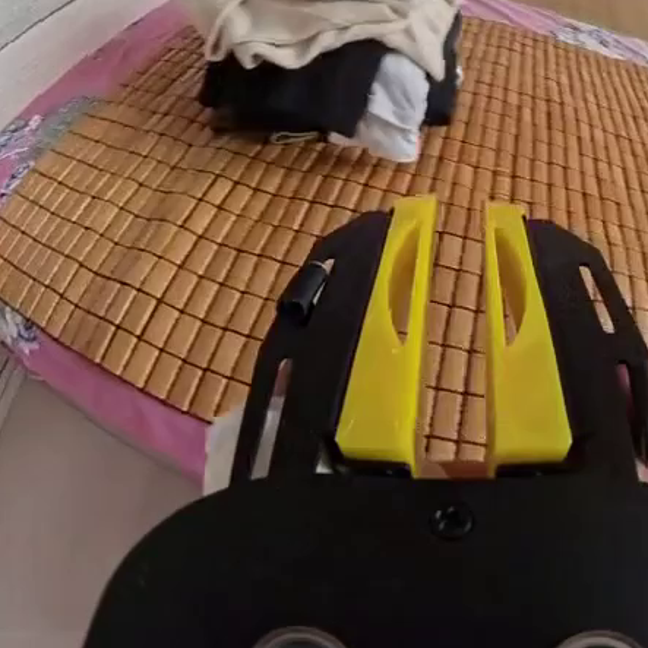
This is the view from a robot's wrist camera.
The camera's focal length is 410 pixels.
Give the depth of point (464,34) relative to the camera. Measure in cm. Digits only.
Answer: 55.4
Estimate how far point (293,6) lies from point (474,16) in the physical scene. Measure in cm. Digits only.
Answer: 52.1
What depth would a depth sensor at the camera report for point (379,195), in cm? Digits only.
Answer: 39.4
